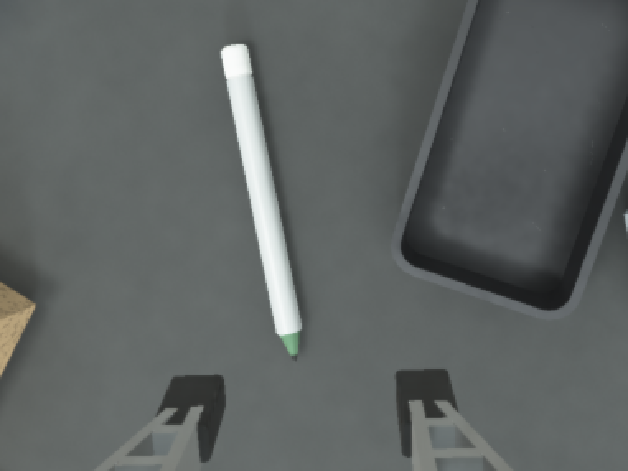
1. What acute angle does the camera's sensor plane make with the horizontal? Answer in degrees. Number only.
15
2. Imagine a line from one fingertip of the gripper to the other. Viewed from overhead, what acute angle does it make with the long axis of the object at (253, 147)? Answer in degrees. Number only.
81
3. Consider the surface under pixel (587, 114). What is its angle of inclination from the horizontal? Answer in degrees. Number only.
0
